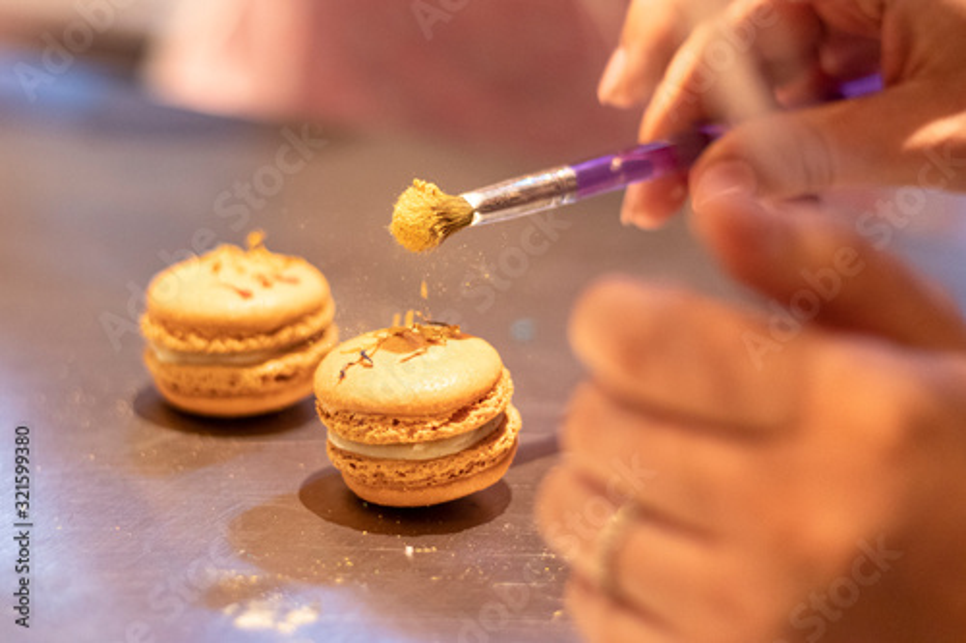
farther-by the purple brush handle at <673, 153> vs pixel <684, 389> - 14.8cm.
measured depth of the paintbrush at <555, 184> - 35.0cm.
camera-nearest of the macaron at <418, 414> and pixel <851, 279> - Pixel <851, 279>.
pixel <420, 381> vs pixel <910, 371> nearer - Pixel <910, 371>.
